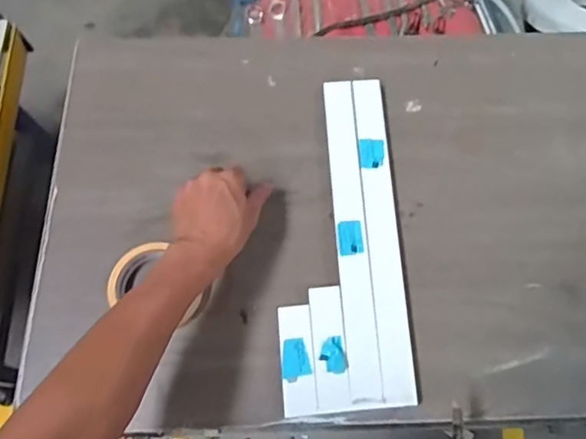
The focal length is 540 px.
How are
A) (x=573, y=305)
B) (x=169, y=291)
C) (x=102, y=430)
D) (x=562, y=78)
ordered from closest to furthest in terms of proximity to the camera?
(x=102, y=430) → (x=169, y=291) → (x=573, y=305) → (x=562, y=78)

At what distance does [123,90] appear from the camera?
0.727 meters

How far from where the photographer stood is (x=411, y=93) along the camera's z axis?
2.278 feet

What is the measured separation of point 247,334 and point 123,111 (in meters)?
0.332

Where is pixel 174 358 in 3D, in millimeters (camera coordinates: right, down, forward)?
(-126, 150, 590)

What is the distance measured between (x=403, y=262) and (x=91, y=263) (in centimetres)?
36.0

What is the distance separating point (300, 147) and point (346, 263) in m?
0.163

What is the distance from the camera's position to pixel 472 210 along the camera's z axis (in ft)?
2.067

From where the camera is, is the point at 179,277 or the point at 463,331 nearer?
the point at 179,277

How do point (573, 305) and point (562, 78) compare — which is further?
point (562, 78)

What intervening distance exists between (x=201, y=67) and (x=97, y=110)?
0.466 ft

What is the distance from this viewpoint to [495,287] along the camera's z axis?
23.29 inches

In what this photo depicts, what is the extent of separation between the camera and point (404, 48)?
72.6 cm

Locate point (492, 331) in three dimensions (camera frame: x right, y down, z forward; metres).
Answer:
(0.223, 0.125, 0.575)

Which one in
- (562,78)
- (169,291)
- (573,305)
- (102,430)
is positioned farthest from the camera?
(562,78)

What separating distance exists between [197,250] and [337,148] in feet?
0.754

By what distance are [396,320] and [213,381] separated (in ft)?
0.676

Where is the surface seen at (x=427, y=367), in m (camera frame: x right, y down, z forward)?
(0.146, 0.160, 0.563)

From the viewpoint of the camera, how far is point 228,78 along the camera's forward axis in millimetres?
726

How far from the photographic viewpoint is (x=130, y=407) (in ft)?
1.469

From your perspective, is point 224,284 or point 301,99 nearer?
point 224,284

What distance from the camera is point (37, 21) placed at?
6.384 ft

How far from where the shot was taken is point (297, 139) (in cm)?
67.5
